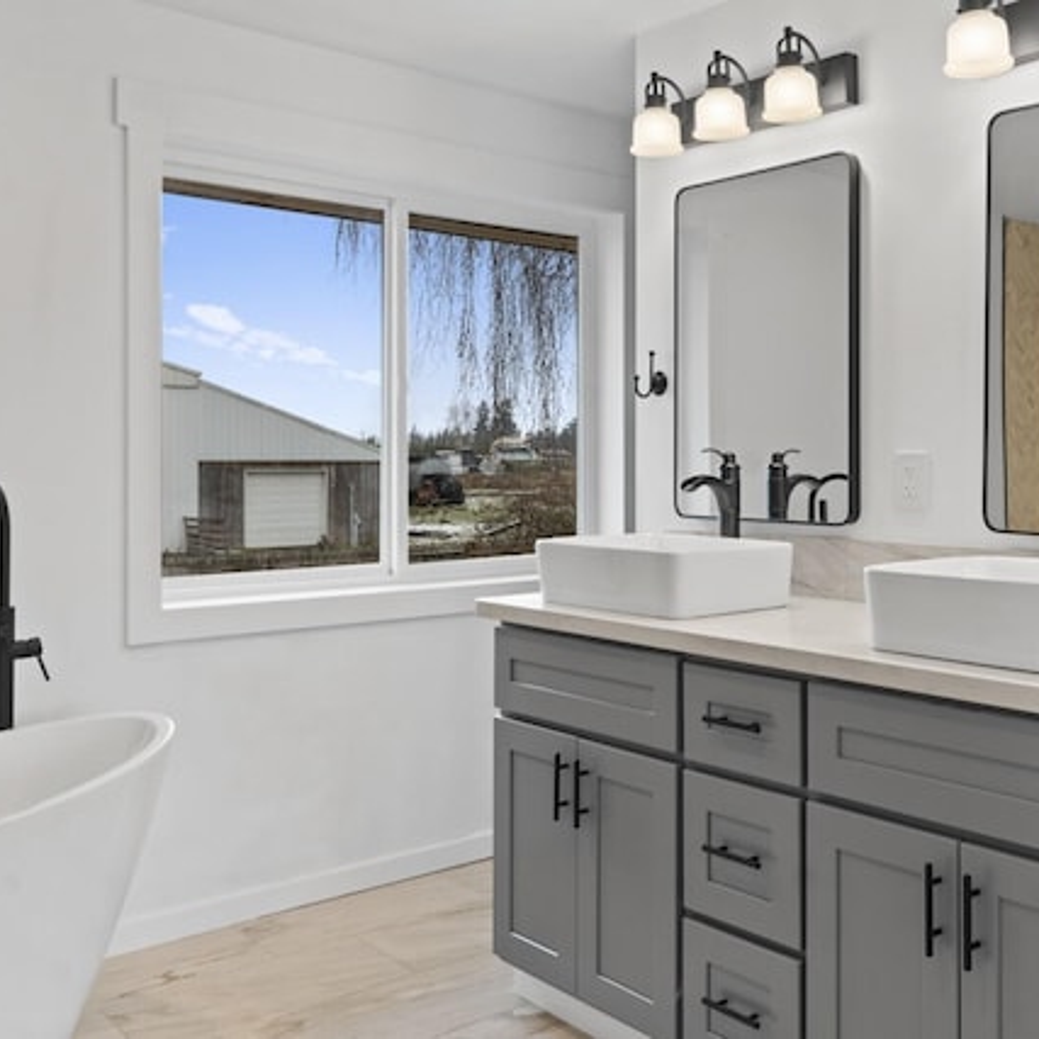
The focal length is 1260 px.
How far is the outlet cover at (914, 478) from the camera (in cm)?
276.8
